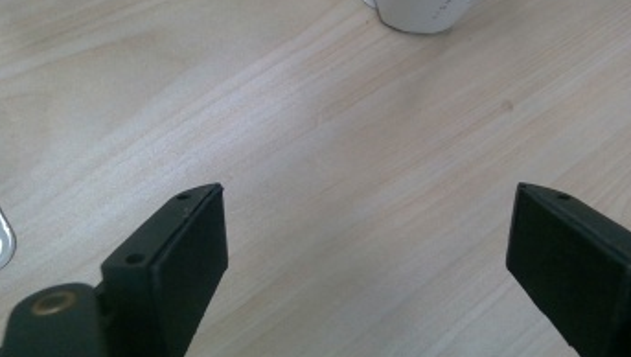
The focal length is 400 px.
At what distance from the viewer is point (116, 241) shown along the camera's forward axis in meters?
0.153

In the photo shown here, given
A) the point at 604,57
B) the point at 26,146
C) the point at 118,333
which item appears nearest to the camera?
the point at 118,333

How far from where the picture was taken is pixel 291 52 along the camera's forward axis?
174mm

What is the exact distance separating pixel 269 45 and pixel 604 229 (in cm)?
14.1

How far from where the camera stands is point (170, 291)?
0.070 m

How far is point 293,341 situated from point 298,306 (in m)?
0.014

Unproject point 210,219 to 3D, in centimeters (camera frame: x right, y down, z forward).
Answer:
(-2.3, 0.9, 9.1)

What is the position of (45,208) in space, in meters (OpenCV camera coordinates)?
(-0.100, 0.011, 0.150)

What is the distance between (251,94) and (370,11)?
2.68 inches

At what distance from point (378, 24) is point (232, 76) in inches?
2.78

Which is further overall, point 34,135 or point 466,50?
point 466,50

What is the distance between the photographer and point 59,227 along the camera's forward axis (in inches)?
5.93

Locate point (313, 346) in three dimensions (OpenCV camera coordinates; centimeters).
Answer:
(-0.1, 6.8, 16.0)

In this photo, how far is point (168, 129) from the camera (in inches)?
6.36

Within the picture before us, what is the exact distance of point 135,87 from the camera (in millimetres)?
161

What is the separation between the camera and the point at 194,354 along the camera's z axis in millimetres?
153

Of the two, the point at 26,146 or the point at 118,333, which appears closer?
the point at 118,333

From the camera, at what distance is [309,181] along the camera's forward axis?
6.63 inches

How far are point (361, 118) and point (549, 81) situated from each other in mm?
101

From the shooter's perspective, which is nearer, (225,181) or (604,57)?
(225,181)

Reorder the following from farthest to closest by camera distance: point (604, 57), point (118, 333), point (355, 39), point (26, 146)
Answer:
point (604, 57) > point (355, 39) > point (26, 146) > point (118, 333)

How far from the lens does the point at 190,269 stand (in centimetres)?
7.9
